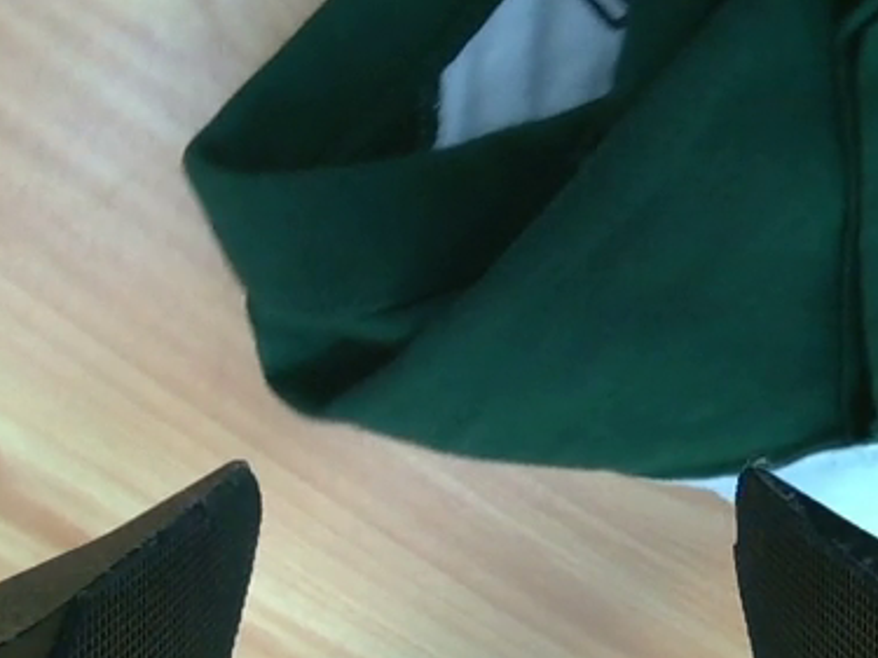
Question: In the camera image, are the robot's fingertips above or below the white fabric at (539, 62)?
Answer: below

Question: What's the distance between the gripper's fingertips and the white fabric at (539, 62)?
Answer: ~8.2 centimeters

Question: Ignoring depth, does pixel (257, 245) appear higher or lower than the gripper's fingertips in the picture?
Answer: higher

